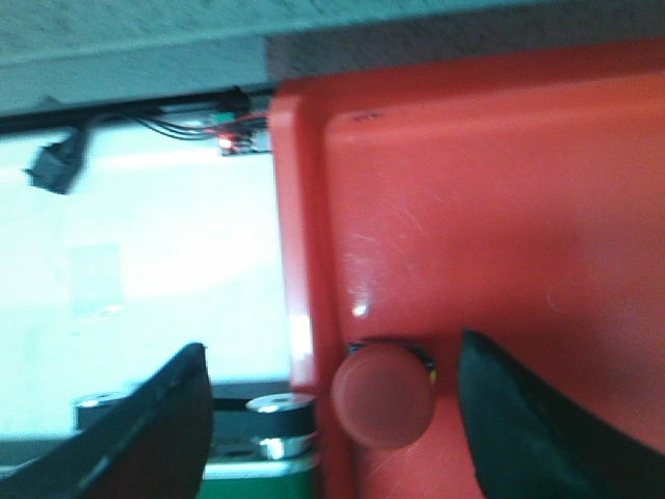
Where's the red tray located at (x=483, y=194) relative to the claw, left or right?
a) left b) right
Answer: b)
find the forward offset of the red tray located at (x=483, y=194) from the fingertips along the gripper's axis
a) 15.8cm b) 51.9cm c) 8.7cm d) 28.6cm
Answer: a)
